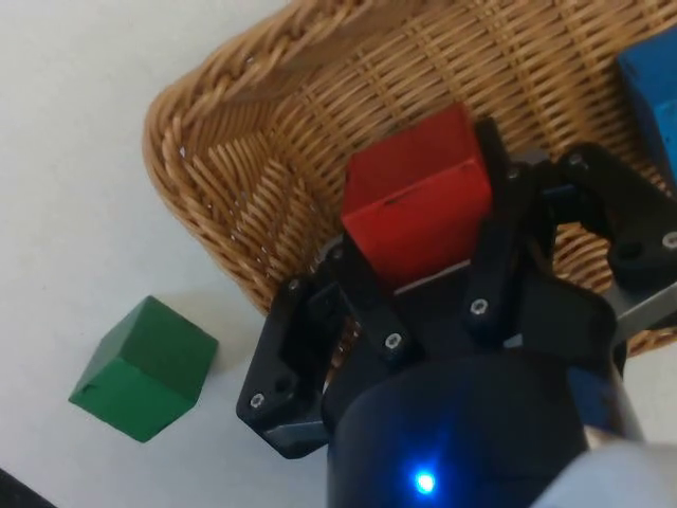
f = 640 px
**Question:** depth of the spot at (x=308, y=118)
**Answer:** Somewhere near 273 mm.

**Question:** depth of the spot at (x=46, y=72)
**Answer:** Somewhere near 285 mm.

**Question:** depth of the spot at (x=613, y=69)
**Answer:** Somewhere near 248 mm.

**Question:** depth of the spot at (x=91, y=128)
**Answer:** Somewhere near 299 mm.

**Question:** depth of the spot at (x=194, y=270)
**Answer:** Somewhere near 345 mm.

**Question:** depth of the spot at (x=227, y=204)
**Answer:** Somewhere near 255 mm.

